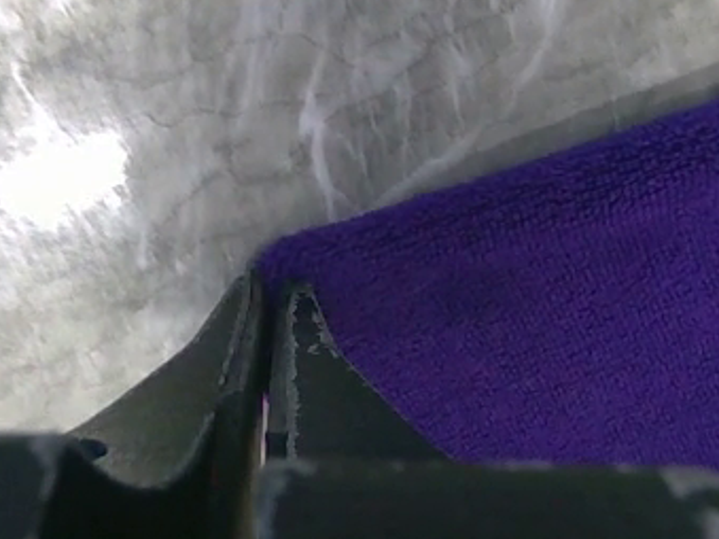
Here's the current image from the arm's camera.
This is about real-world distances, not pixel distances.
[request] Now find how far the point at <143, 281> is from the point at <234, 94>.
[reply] 4.0 cm
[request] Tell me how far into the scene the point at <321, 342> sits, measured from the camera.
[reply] 11.1 cm
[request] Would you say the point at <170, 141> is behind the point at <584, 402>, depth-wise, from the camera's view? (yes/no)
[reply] no
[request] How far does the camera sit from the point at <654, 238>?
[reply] 15.4 cm
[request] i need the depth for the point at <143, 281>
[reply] 14.9 cm
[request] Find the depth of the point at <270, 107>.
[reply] 13.3 cm
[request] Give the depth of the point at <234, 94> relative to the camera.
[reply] 13.1 cm
